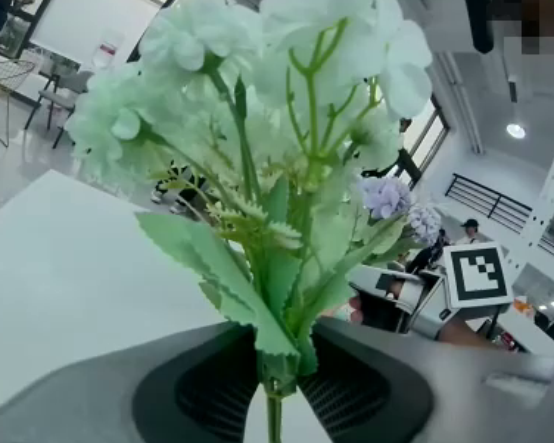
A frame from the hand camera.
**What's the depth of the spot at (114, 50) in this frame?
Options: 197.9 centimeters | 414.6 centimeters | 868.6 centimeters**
197.9 centimeters

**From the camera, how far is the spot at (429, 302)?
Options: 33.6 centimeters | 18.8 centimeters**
18.8 centimeters

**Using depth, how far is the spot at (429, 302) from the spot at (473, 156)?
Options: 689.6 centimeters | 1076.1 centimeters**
689.6 centimeters

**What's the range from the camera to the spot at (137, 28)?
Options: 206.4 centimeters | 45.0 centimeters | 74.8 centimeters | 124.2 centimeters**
206.4 centimeters

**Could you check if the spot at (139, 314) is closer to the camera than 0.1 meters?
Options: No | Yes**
No

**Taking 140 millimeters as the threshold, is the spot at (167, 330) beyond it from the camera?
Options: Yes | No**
Yes

